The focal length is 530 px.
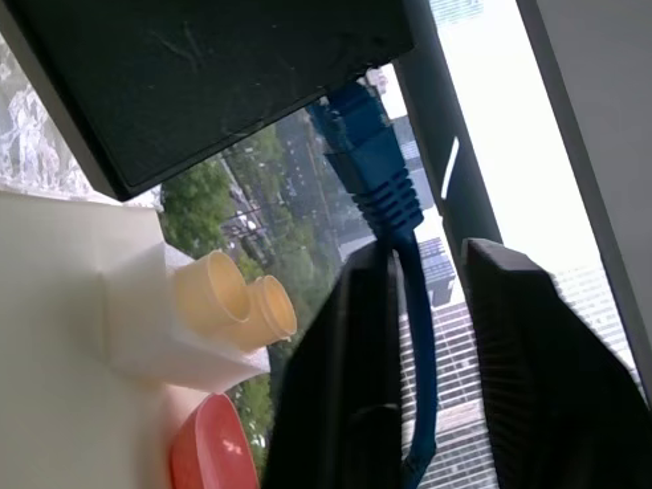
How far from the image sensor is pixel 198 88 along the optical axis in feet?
0.265

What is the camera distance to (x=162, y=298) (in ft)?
1.309

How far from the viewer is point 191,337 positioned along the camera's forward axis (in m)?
0.410

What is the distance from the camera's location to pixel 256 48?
8.1cm

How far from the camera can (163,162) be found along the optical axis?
81mm

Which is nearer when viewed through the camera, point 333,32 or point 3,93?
point 333,32

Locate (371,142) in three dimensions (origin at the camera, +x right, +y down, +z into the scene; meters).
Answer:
(0.008, -0.017, 0.085)

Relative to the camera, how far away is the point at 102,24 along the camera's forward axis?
0.074 meters

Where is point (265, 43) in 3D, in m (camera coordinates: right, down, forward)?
(-0.009, -0.032, 0.081)

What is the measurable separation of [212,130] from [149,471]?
35.8 cm

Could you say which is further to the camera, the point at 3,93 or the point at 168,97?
the point at 3,93

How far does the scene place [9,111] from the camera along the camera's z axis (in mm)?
330

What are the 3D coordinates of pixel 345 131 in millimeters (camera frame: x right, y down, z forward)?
(3, -18, 83)

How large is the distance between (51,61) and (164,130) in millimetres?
18

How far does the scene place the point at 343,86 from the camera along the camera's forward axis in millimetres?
86

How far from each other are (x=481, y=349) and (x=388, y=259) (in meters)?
0.021

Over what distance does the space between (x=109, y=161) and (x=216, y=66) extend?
22mm

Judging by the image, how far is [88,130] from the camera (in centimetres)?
7.6

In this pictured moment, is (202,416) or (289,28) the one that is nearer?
(289,28)
